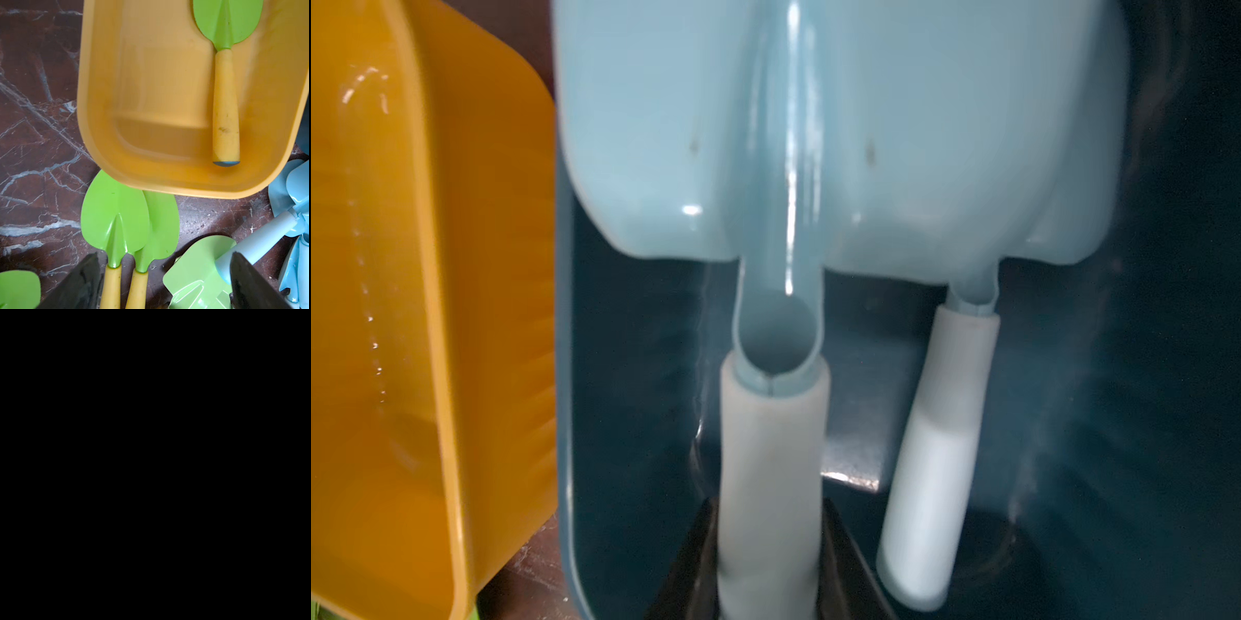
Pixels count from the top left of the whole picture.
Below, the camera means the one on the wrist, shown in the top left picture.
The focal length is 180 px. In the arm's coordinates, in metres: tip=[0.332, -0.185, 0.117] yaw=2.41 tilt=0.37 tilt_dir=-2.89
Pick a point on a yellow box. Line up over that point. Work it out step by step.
Yellow box: pixel (85, 111)
Spot straight below the gripper: (145, 198)
Offset right in the image ≈ -0.041 m
Offset up in the image ≈ 0.076 m
Image right, in the arm's axes = (cos(yaw), sin(yaw)) = (cos(2.41), sin(2.41)) = (-0.744, 0.668)
Image up, in the arm's axes = (-sin(yaw), cos(yaw)) = (-0.668, -0.744)
Move = offset right * image right + offset up * image up = -0.041 * (-0.744, 0.668) + 0.076 * (-0.668, -0.744) = (-0.020, -0.084) m
Target = tip + move = (0.332, -0.185) + (-0.020, -0.084) = (0.312, -0.269) m
Length of the move = sqrt((-0.020)^2 + (-0.084)^2) = 0.086 m
Already lined up (within 0.02 m)? 0.086 >= 0.02, so no
